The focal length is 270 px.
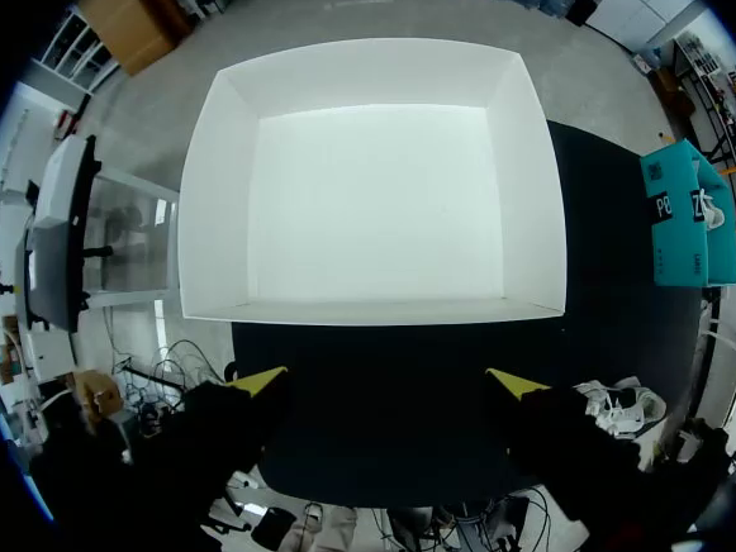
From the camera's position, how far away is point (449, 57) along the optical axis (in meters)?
0.236

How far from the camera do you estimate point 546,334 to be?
1.093 ft

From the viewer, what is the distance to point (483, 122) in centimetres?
33.3

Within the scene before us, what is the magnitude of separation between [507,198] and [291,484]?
59.2 centimetres

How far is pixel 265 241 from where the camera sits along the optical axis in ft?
1.174

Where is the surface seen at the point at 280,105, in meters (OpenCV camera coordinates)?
(-0.138, -0.260, 0.333)

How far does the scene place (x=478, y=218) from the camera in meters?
0.336

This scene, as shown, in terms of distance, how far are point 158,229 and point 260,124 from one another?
1363 millimetres

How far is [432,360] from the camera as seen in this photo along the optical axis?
346mm

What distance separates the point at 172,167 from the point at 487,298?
5.897 ft

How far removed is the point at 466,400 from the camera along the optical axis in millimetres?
342

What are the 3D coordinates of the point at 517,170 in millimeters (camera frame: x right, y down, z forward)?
(180, -131, 271)

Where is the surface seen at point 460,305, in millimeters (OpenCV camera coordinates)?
(105, 34, 289)

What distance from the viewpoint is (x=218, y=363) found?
3.895 ft

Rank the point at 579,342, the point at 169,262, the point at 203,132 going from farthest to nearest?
the point at 169,262
the point at 579,342
the point at 203,132

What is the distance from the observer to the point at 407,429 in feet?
1.146

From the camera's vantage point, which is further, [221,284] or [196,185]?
[221,284]

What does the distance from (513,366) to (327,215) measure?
1.135ft

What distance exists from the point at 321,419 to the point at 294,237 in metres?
0.272

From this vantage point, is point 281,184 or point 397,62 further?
point 281,184

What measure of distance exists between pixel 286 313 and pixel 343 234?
0.453 ft

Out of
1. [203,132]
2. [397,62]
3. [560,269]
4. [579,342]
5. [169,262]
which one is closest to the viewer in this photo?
[560,269]

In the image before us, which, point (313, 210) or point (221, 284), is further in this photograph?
point (313, 210)
